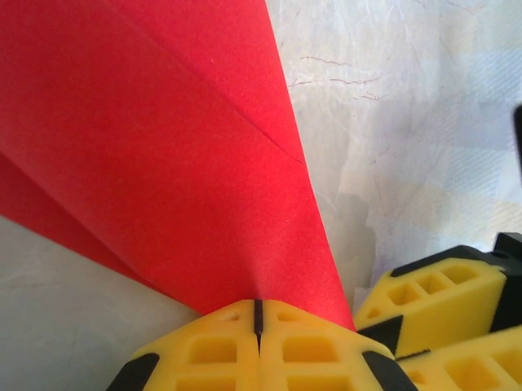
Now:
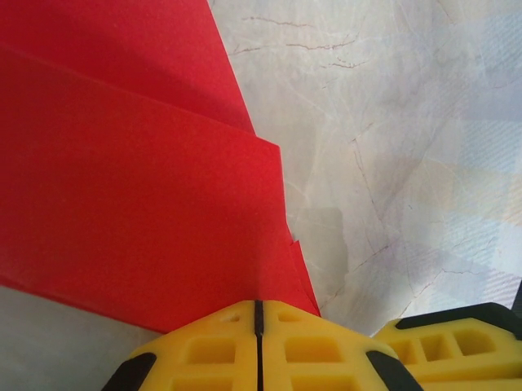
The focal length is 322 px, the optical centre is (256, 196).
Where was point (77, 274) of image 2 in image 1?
[165, 264]
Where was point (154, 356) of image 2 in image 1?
on the gripper
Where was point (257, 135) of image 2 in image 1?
[303, 154]
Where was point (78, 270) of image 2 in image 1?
[166, 261]
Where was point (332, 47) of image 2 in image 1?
[363, 82]
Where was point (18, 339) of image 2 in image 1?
[116, 317]
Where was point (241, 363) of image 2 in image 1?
on the gripper
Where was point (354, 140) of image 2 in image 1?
[374, 161]
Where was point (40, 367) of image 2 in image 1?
[127, 344]
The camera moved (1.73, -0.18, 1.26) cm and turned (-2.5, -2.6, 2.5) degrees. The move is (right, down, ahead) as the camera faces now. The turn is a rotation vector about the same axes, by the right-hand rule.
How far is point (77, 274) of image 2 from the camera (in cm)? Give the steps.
In image 1: (165, 264)
Lens distortion: small
Without the rotation = (165, 264) rotated by (2.5, 2.6, -2.5) degrees = (184, 252)
Shift in x = 184 - 77 = 107 px
Pixels from centre = 184 - 256 = -72 px
Depth = (focal length × move right - pixels from centre × move ahead) / shift = (322 × 1.73 - (-72) × 1.26) / 107 = (557.06 - (-90.72)) / 107 = 647.78 / 107 = 6.1 cm
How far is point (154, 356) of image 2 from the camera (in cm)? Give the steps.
In image 1: it moves with the camera, so can't triangulate
Depth by eye ≈ 6.2 cm
